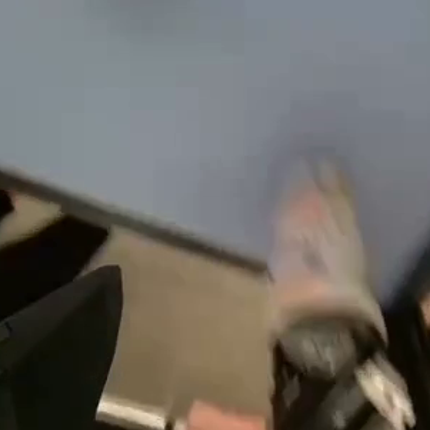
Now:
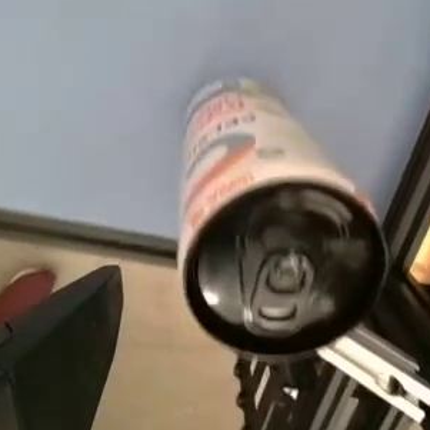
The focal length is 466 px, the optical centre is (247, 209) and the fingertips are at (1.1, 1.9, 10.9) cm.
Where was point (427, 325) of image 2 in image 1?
[420, 361]
